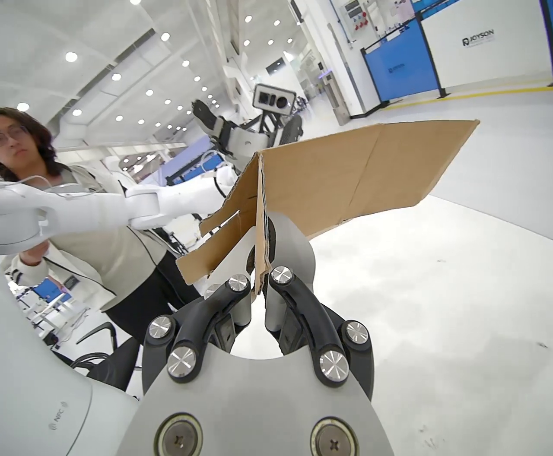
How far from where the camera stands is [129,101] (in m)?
4.887

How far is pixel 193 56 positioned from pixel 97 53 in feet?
6.957

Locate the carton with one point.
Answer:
(337,172)

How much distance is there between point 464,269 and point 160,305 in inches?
38.49

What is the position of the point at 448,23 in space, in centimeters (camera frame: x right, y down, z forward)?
(208.8, -222.9, 193.9)

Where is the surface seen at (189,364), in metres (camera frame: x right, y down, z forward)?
(-0.022, 0.043, 0.064)

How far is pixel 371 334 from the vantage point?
316 millimetres

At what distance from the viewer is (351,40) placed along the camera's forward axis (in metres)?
3.138

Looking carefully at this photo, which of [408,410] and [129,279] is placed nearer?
[408,410]

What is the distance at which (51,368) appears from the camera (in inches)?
11.62

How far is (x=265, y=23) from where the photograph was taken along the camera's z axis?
4859mm

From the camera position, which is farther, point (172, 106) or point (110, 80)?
point (172, 106)

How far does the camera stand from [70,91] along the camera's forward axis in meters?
3.939

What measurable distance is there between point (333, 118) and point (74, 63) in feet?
16.616

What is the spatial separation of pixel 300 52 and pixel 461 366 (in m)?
7.031

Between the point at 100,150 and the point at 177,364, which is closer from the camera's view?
the point at 177,364

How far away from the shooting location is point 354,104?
3695 mm

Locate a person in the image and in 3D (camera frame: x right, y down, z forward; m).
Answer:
(128,257), at (-0.501, 0.122, 0.784)

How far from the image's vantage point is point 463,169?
1.364 meters
